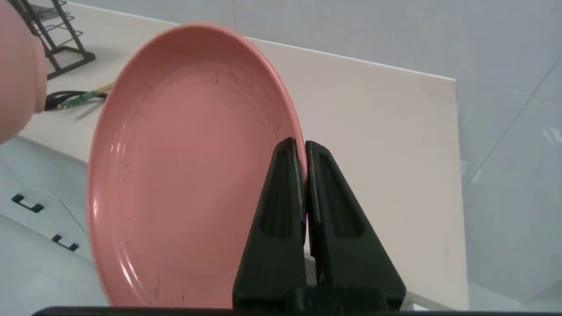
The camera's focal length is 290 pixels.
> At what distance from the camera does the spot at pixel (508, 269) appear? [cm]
The camera is 94.5 cm from the spot at pixel (508, 269).
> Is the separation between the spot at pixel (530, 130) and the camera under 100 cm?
yes
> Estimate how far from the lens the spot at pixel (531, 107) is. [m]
The camera is 0.611 m from the spot at pixel (531, 107).
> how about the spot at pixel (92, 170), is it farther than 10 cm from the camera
yes
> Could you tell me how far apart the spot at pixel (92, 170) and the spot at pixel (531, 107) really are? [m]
About 0.795 m.
